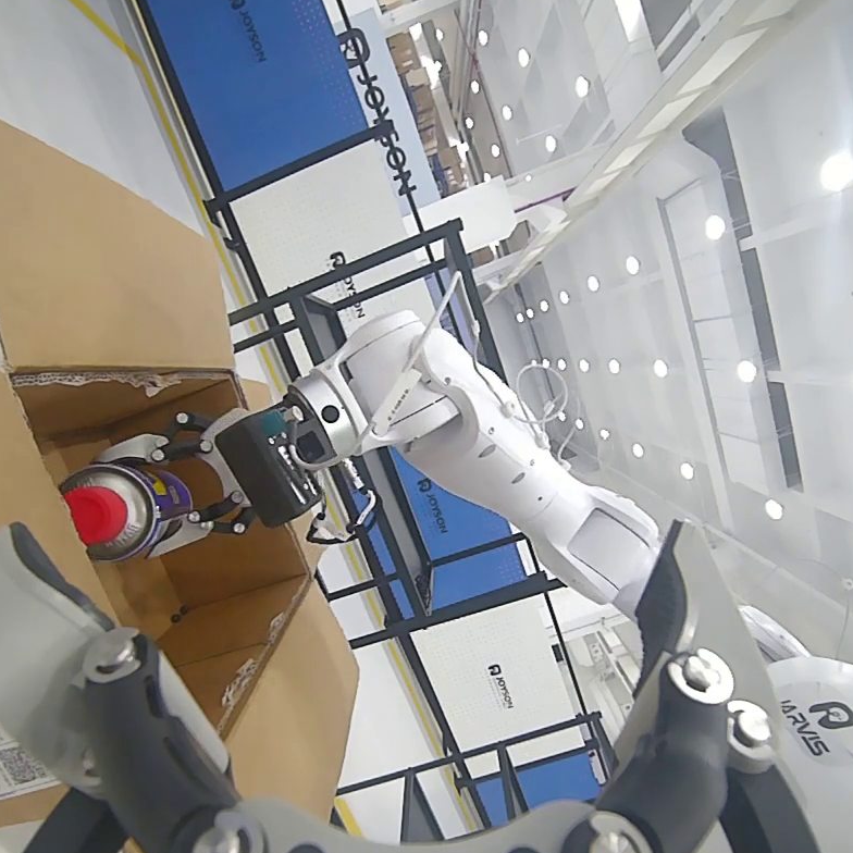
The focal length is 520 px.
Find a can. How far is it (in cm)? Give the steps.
Location: (126, 508)
Edges: (112, 462), (150, 550)
Size in pixels = √((150 - 112)² + (550 - 462)²) = 96 px
Actual size ≈ 6.1 cm
Depth = focal length · actual size / size in pixels = 520 · 6.1 / 96 = 33.0 cm
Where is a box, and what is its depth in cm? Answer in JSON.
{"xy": [107, 305], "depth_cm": 30.8}
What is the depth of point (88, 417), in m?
0.44
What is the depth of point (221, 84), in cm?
276.6
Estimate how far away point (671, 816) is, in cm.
6.5
